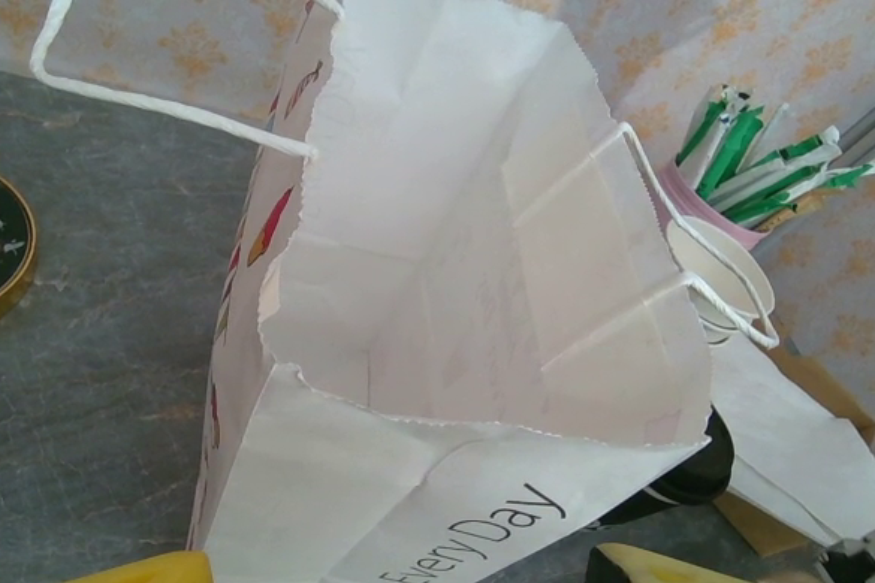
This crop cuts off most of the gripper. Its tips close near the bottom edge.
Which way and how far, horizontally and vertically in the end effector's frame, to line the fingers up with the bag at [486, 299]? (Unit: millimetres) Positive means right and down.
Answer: [43, 25]
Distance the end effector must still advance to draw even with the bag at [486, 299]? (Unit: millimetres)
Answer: 198
